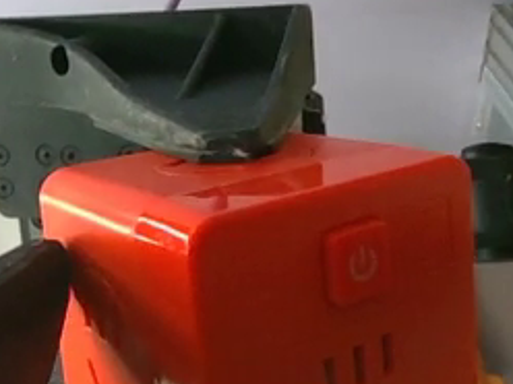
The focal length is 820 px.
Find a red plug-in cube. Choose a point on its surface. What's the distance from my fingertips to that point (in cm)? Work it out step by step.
Where the fingertips would meet: at (304, 245), depth ≈ 14.9 cm
Red plug-in cube: at (272, 329), depth ≈ 12.2 cm
Ahead = object depth - fingertip depth = 12.2 - 14.9 = -2.7 cm
Right of the fingertips ≈ -0.4 cm
Down from the fingertips ≈ 0.9 cm
Total distance = sqrt(ahead^2 + right^2 + down^2) = sqrt((-2.7)^2 + (-0.4)^2 + 0.9^2) = 2.9 cm
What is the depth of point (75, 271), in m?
0.15
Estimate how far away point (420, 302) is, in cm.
13.8
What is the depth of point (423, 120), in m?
0.93
